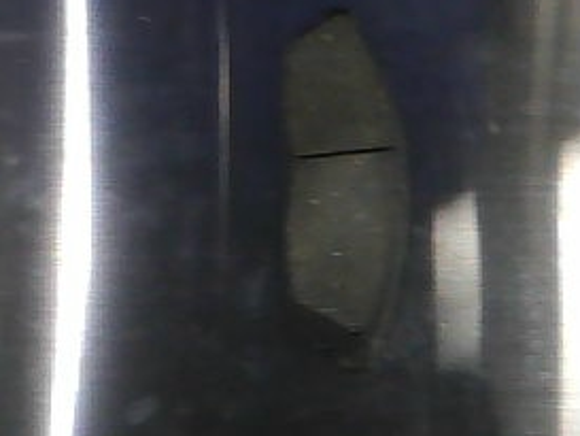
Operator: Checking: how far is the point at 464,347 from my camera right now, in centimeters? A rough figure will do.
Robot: 31 cm.
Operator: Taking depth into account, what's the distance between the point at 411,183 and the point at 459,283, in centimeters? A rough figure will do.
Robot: 3 cm.
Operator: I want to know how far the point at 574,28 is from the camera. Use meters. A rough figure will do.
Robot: 0.34 m.
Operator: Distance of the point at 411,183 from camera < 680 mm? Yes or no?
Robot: Yes.
